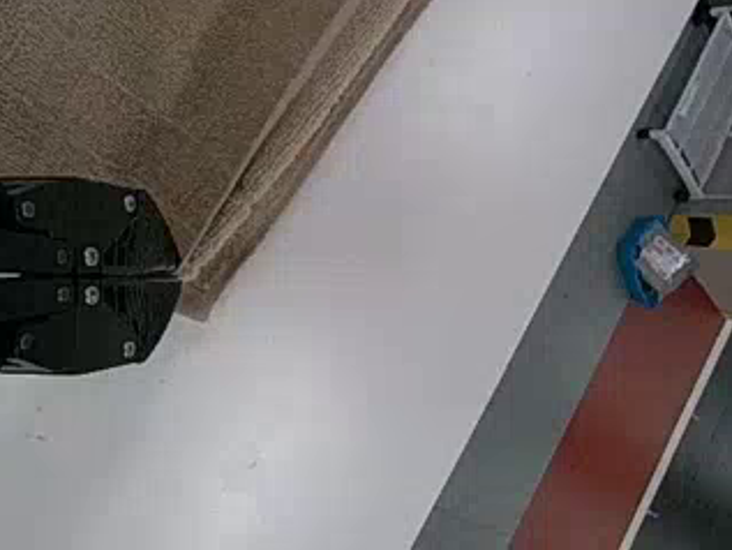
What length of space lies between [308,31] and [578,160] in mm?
239

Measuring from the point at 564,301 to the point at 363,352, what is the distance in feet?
5.210

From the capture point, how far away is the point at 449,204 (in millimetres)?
330

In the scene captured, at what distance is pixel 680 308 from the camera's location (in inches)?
87.45

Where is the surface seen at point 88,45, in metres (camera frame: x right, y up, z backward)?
(-0.116, 0.096, -0.204)

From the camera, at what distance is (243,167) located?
24.8 centimetres

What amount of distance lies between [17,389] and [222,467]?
0.367ft

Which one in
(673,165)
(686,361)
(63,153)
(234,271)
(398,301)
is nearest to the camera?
(63,153)

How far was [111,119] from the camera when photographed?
8.42 inches

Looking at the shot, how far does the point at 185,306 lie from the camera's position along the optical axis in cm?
24.5

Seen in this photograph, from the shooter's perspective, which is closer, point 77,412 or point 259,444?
point 77,412

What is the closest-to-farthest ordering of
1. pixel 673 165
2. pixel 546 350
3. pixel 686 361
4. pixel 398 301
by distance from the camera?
pixel 398 301
pixel 546 350
pixel 673 165
pixel 686 361

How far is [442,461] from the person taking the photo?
0.368 metres

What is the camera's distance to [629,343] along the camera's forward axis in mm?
2036

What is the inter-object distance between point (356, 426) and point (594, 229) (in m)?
1.672

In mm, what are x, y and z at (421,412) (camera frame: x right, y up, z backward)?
(38, -95, -349)

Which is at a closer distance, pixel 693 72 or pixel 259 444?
pixel 259 444

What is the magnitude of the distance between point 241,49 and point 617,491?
2520mm

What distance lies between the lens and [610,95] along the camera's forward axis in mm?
398

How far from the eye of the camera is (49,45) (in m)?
0.197

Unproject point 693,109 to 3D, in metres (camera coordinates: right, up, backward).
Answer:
(1.177, 0.595, -1.832)

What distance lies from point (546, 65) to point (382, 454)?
0.291 meters

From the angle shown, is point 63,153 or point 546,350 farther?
point 546,350
